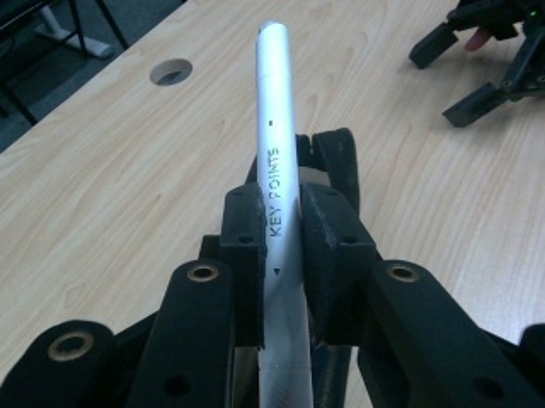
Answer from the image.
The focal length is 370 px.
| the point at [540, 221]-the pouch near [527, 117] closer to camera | No pouch in view. |
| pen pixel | [278, 153] |
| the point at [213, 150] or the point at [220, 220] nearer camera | The point at [220, 220]. |
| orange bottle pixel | Orange bottle not found. |
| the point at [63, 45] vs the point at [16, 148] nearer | The point at [16, 148]. |
